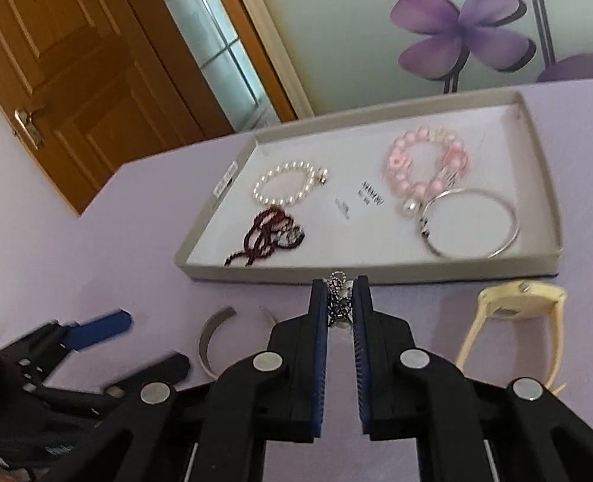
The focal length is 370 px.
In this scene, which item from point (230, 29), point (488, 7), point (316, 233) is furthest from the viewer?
point (230, 29)

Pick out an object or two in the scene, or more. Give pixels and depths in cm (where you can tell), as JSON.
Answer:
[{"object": "wooden door", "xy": [45, 32]}, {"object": "small silver chain", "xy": [338, 294]}, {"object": "grey tray", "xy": [543, 169], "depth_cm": 21.0}]

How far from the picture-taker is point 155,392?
7.3 centimetres

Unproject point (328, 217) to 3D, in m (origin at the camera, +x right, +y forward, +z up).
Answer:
(0.027, 0.304, 0.020)

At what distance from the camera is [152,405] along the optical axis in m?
0.070

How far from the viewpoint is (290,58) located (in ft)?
2.387

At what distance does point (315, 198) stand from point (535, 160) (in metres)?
0.191

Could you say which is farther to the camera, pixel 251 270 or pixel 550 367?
pixel 251 270

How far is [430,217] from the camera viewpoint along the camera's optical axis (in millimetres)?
255

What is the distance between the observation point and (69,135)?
1200 mm

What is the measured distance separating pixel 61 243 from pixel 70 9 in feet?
3.968

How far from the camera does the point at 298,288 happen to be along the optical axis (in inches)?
10.52

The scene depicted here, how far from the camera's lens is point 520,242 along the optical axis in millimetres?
205

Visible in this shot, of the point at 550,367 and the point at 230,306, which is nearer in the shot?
the point at 550,367

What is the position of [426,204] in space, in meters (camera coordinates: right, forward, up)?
(0.098, 0.266, 0.027)

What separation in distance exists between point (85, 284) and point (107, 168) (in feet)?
3.776

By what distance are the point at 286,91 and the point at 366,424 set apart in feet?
2.625

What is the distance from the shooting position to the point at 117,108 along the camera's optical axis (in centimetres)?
137.9
